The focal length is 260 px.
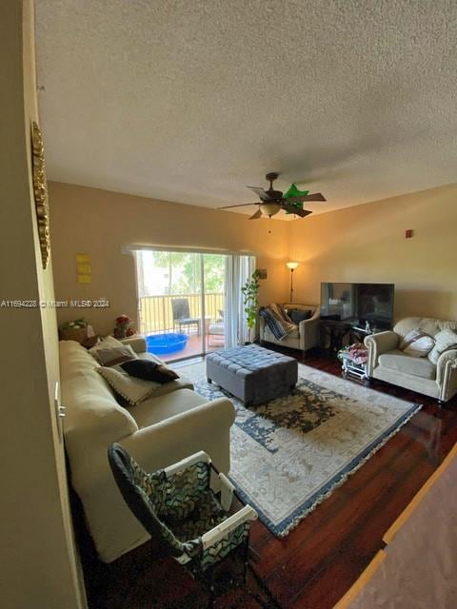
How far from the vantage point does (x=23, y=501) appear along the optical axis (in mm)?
667

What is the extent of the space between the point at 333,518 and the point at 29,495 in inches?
66.2

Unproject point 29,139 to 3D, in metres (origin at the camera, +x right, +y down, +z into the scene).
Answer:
(-0.49, -0.41, 0.63)

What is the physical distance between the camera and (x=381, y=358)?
10.4 ft

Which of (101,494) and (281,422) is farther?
(281,422)

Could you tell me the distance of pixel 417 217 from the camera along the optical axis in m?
3.67

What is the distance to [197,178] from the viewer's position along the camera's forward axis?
2926 millimetres

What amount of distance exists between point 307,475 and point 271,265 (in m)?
3.95

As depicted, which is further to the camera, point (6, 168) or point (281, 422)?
point (281, 422)

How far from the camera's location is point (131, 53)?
1.27 m

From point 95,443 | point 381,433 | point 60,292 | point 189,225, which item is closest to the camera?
point 95,443

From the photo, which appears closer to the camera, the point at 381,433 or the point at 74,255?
the point at 381,433

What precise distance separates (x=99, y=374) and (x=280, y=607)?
1.69 m

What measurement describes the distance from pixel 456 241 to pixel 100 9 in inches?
166

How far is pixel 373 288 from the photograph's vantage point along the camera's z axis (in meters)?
3.75

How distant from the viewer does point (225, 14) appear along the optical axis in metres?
1.08

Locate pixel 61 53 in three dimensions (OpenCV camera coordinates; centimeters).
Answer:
(-82, -123, 126)

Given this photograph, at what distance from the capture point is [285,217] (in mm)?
5027

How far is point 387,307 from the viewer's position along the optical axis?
3.62 m

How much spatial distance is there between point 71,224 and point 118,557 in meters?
3.24

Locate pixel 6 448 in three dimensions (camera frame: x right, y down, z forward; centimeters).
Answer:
(-53, 35, 61)

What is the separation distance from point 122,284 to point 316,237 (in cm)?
363

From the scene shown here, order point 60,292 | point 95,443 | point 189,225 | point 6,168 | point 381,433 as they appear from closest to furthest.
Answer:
point 6,168, point 95,443, point 381,433, point 60,292, point 189,225
